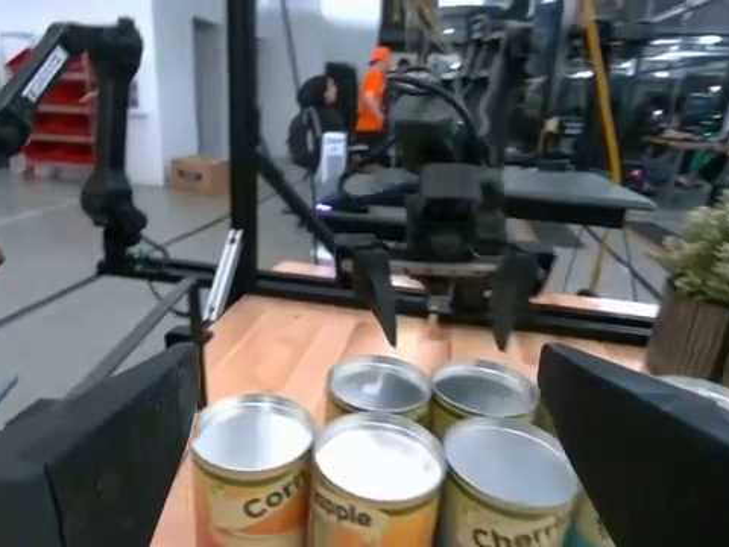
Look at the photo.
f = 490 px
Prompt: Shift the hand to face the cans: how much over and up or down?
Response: Right: 14 millimetres and down: 121 millimetres

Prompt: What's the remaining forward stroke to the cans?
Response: 100 millimetres

